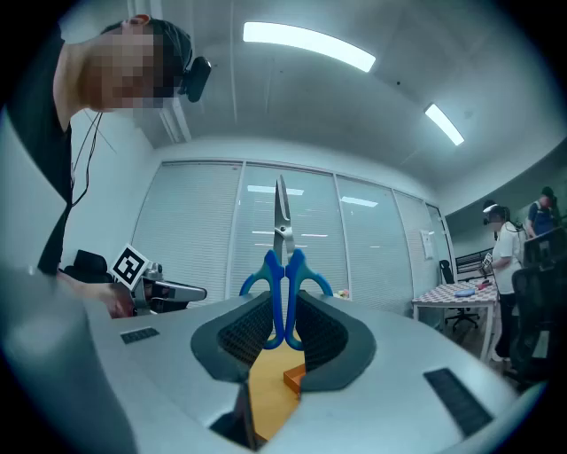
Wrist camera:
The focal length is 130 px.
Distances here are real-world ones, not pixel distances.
Please determine how far apart the point at [191, 242] and the point at [353, 129] are.
3.02 meters

Which one is closer up, the point at [191, 242] or the point at [353, 129]?
the point at [191, 242]

what is the distance from camera to the point at [271, 127] minus the distance to the point at [210, 176]
0.39 meters

What's the range from the camera to the point at [406, 261]?
1.37 meters

Let me know the depth of the point at [214, 252].
1.05 meters

how far apart the point at [380, 191] and the point at [210, 176]
2.24 meters

Along the viewing direction, how far away is the point at [380, 191]?
1.68 meters

